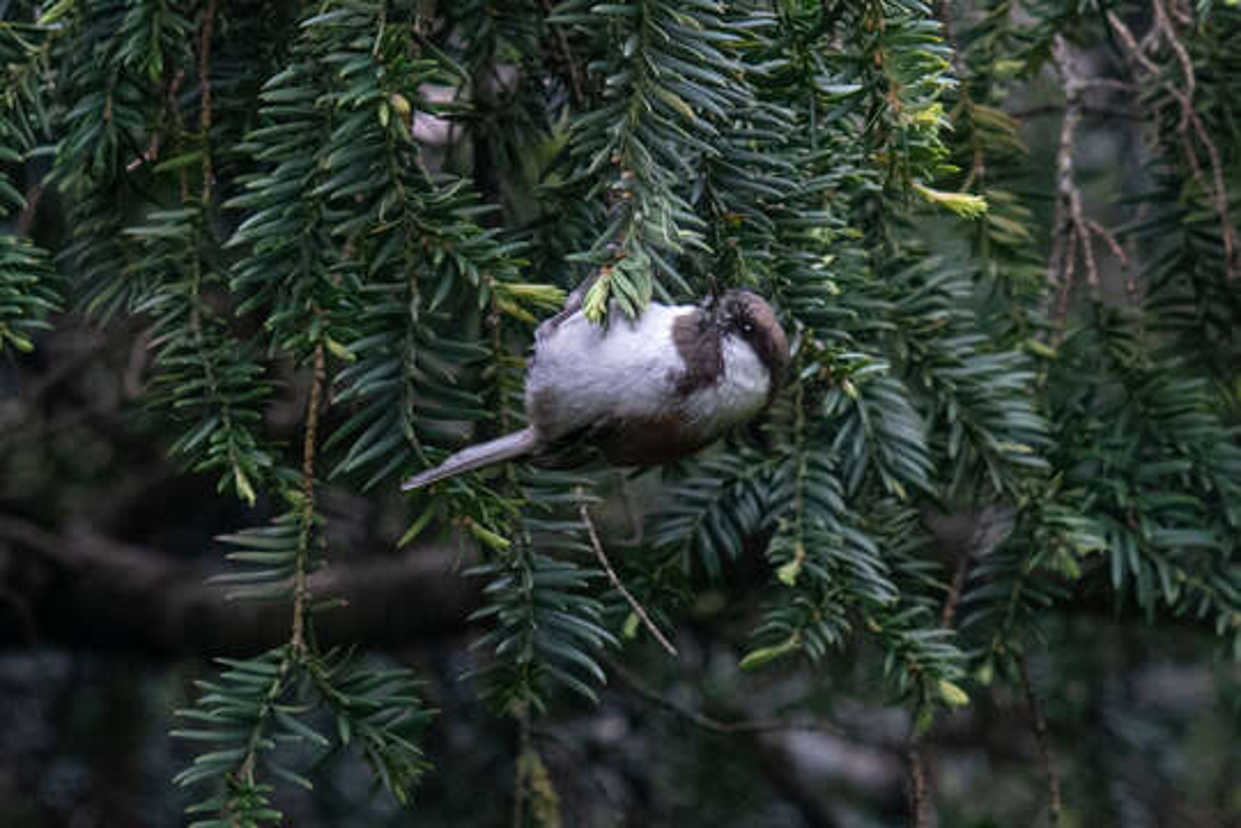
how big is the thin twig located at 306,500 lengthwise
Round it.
about 9 cm
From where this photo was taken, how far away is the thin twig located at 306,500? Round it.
about 53 cm
